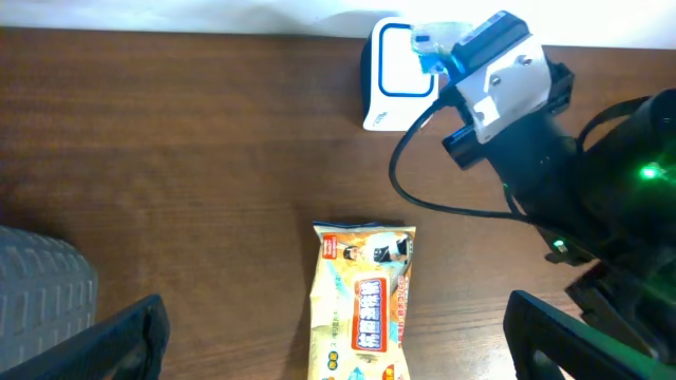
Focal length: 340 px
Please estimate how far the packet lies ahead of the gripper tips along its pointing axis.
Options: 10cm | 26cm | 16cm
26cm
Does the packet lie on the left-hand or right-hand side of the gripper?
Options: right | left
right
